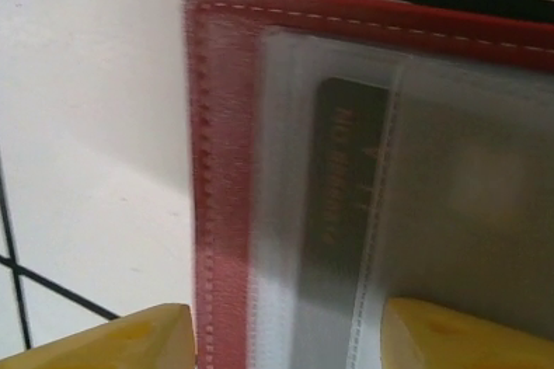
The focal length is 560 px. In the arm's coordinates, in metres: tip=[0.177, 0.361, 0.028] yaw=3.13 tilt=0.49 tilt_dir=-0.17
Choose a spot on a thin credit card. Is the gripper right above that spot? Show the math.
Thin credit card: pixel (349, 107)
Going straight down, the gripper lands at: (312, 297)
Offset right in the image ≈ 0.007 m
Offset up in the image ≈ 0.039 m
Image right, in the arm's axes = (cos(yaw), sin(yaw)) = (cos(3.13), sin(3.13)) = (-1.000, 0.012)
Image up, in the arm's axes = (-sin(yaw), cos(yaw)) = (-0.012, -1.000)
Move = offset right × image right + offset up × image up = 0.007 × (-1.000, 0.012) + 0.039 × (-0.012, -1.000) = (-0.007, -0.039) m
Goal = tip + move = (0.177, 0.361) + (-0.007, -0.039) = (0.170, 0.322) m
Length of the move = √((-0.007)² + (-0.039)²) = 0.040 m
Lined up (within 0.02 m)? 0.040 ≥ 0.02, so no
